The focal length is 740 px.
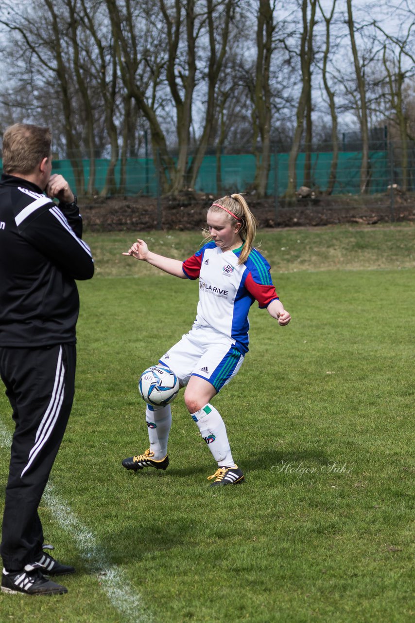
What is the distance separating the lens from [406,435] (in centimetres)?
574

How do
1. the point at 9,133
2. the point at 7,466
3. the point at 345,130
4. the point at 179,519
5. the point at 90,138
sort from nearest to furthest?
1. the point at 9,133
2. the point at 179,519
3. the point at 7,466
4. the point at 90,138
5. the point at 345,130

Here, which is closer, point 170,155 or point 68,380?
point 68,380

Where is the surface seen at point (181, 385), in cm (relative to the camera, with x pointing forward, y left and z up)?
(489, 17, -49)

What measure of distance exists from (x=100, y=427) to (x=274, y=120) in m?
33.1

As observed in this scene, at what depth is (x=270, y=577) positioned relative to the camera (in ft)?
11.2

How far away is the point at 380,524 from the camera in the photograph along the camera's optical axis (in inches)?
158

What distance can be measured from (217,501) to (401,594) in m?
1.46

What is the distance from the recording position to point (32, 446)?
3238mm

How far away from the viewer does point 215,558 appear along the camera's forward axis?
12.0ft

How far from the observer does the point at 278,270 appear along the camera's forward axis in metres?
19.1

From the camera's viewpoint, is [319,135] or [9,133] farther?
[319,135]

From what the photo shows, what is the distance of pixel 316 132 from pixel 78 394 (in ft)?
124

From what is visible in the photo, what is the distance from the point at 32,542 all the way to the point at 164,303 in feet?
35.8

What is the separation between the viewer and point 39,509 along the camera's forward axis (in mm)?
4422

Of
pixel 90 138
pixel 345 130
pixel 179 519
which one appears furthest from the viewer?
pixel 345 130

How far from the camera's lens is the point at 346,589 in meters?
3.29

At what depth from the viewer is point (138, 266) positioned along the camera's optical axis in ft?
64.1

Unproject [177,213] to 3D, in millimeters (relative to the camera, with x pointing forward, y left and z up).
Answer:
(23734, 959, 3127)

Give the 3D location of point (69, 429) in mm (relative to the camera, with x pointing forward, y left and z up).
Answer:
(6172, 1150, -984)

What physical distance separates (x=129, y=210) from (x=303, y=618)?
21509mm

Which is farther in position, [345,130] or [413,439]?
[345,130]

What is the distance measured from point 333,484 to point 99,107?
32971mm
